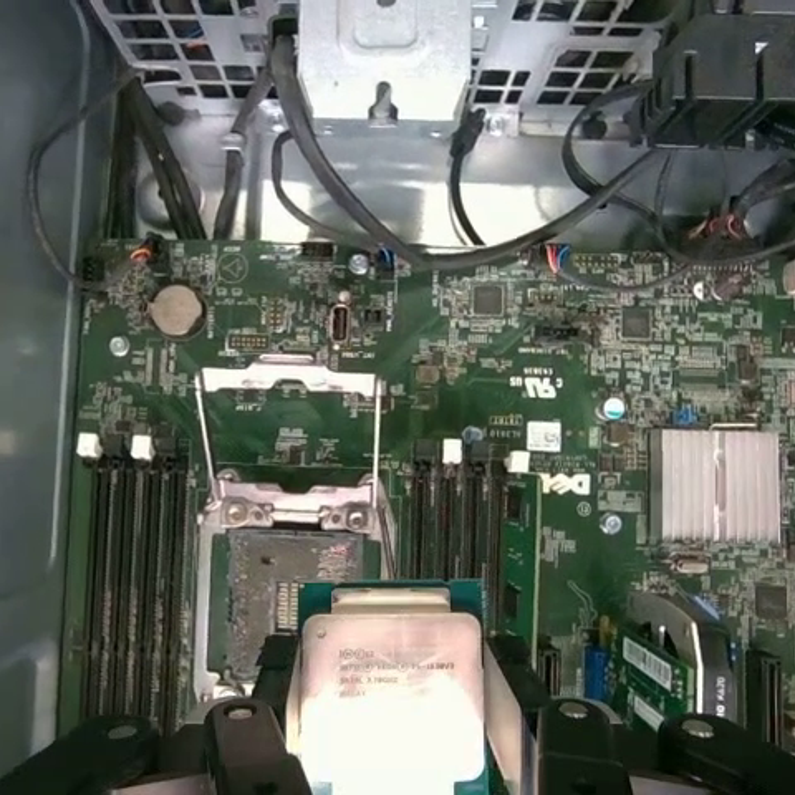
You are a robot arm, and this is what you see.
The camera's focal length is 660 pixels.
Prompt: Tell me if the silver heatsink near (716, 479) would slide into a 4 in opening without touching the sides. Write 1 for yes and 0 for no.
Response: 1

Prompt: Estimate the camera's range to the silver heatsink near (716, 479). Give it in inches. Leave out the unit.
Response: 9.5

